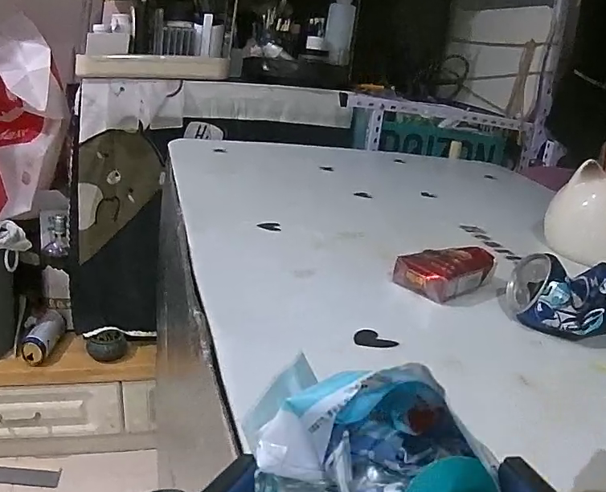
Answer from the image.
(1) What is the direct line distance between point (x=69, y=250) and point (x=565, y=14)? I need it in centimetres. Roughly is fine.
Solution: 122
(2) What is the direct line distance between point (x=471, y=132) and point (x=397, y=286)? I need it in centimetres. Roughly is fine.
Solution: 90
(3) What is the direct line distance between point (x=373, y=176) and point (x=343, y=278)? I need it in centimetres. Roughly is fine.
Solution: 46
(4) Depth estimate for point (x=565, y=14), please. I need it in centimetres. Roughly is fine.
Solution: 121
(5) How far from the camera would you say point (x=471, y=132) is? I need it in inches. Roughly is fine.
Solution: 51
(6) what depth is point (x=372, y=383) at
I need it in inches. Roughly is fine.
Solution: 5
